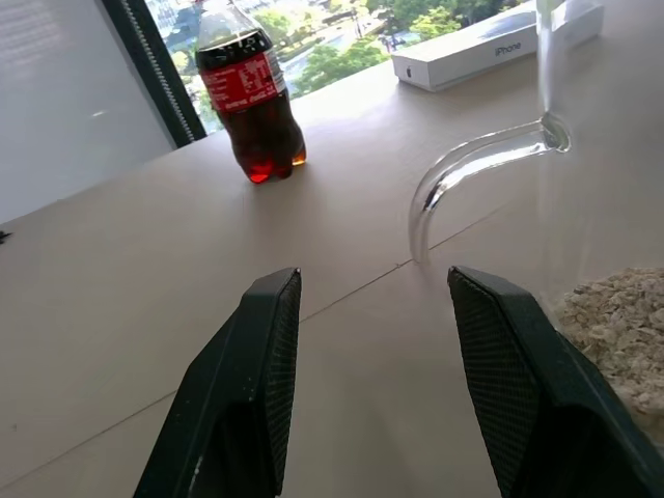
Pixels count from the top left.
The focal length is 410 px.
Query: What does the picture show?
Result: Two black gripper fingers reach over a pale surface with a soda bottle, a white iPhone box and a clear container with a handle holding beige flakes.
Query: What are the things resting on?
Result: They are on a pale, flat surface next to a window.
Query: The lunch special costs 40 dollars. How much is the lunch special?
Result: 40 dollars
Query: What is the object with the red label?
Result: A bottle of dark soda
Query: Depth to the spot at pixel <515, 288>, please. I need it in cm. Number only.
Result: 8
